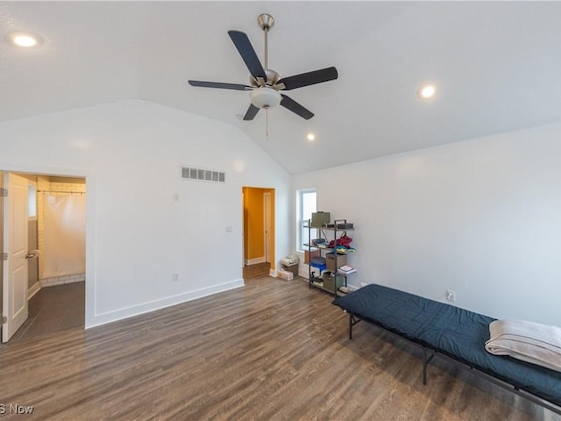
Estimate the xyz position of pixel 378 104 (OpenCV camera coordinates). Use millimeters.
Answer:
(1215, -1296, 2469)

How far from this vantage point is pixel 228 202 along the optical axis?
413cm

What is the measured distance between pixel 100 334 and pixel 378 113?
177 inches

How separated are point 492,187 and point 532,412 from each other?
6.82 ft

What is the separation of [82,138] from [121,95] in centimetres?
76

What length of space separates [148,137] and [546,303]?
5331 millimetres

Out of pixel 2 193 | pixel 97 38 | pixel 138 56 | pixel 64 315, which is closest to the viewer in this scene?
pixel 97 38

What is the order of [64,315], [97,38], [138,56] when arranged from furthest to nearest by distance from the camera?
[64,315], [138,56], [97,38]

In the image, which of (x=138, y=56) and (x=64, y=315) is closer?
(x=138, y=56)

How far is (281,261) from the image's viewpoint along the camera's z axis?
16.0 feet

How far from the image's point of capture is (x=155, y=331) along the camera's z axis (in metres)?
2.83

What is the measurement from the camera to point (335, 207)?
4139mm

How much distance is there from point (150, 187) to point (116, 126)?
3.03 ft

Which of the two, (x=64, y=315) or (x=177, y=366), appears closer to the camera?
(x=177, y=366)

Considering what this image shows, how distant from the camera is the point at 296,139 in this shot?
3.78 metres

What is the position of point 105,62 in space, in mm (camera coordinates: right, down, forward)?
(-1630, -1391, 2095)

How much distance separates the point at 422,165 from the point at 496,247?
1.33m

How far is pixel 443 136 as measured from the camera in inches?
101

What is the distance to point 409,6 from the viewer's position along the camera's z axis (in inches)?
59.0

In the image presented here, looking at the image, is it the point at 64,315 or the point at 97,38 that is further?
the point at 64,315

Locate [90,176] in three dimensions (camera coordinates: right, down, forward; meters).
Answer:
(-2.49, -0.45, 2.96)

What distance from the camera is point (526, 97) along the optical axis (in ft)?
5.94

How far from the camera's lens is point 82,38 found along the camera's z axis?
1.66 meters
